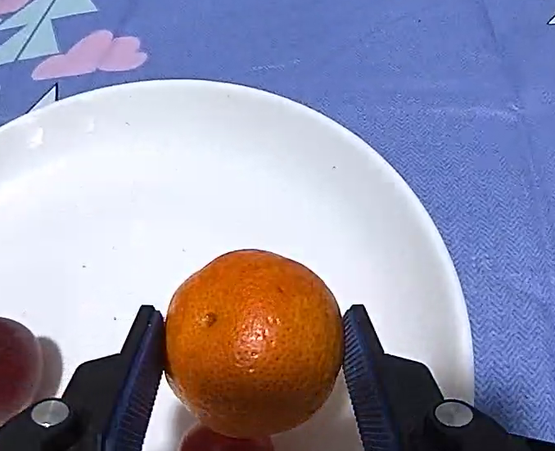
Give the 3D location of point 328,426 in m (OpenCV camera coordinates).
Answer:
(0.016, 0.063, 0.149)

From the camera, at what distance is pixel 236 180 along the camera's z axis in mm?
209

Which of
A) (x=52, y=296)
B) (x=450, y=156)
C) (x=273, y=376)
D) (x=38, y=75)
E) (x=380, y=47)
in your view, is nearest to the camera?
(x=273, y=376)

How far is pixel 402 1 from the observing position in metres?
0.297

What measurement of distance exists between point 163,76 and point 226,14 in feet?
0.219

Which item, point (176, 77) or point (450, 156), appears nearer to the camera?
point (450, 156)

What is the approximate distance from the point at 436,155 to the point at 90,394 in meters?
0.185

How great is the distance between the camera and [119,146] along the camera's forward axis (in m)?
0.224

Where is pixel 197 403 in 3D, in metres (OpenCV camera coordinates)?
(-0.018, 0.041, 0.111)

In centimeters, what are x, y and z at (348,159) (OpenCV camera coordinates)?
(2.6, -2.4, 18.3)

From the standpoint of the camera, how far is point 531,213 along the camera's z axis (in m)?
0.195

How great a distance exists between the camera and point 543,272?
0.586 feet

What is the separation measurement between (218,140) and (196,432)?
125mm

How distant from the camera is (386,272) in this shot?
16.3 centimetres

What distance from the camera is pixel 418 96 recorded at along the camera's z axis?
9.63 inches

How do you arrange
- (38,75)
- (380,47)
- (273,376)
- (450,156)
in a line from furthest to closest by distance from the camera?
1. (38,75)
2. (380,47)
3. (450,156)
4. (273,376)

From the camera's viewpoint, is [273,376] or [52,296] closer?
[273,376]

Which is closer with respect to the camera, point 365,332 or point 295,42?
point 365,332

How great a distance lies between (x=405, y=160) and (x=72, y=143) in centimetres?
15.6

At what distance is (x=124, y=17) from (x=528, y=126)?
27.5 cm

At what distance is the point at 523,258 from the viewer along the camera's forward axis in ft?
0.604

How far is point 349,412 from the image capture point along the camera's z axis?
15.0cm

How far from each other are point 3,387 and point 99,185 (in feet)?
0.355
